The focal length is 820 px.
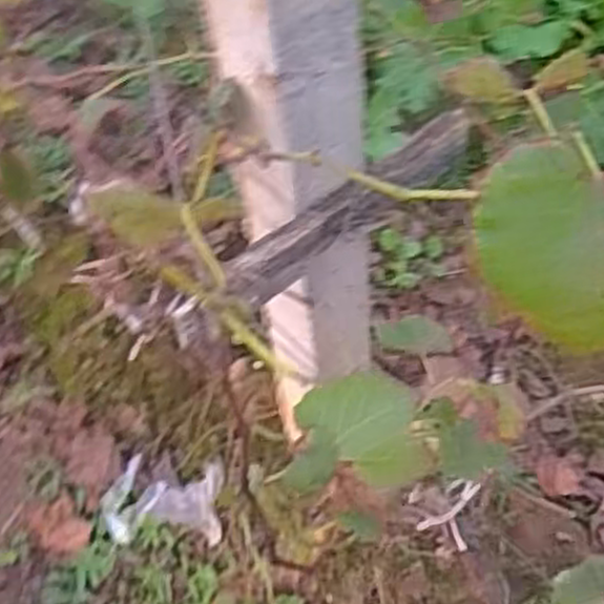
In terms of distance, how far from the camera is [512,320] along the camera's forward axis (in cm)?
162.5

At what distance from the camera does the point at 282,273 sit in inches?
32.24

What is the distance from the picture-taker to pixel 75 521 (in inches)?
59.88

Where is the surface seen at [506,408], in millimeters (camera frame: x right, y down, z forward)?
(123, 61, 493)

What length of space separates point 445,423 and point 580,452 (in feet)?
3.519

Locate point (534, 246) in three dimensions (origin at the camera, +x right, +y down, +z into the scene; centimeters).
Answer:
(7.0, -1.7, 24.4)

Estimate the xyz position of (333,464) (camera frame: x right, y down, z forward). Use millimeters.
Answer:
(20, 93, 494)

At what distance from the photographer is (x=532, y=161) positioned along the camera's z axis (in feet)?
0.763

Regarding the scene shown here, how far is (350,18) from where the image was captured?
70.4 centimetres

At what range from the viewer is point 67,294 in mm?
1664

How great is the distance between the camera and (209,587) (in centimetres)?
141.7

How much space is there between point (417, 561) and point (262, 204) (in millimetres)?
700

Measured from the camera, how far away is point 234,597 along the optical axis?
1.397 meters

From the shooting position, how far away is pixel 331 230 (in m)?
0.834
